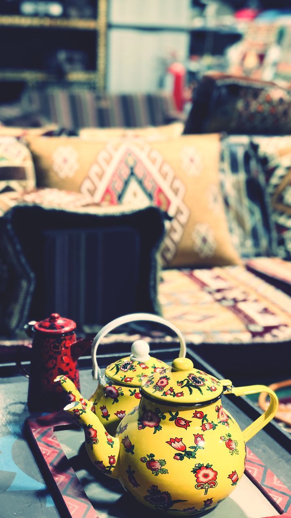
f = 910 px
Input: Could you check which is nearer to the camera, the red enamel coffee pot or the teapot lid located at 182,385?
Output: the teapot lid
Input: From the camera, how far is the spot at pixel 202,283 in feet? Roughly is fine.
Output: 8 feet
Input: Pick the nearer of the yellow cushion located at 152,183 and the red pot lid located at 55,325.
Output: the red pot lid
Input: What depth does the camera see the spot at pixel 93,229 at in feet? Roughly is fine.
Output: 7 feet
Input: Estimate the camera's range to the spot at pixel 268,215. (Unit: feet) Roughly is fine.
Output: 9 feet
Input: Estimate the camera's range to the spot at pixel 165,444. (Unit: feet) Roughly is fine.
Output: 4 feet
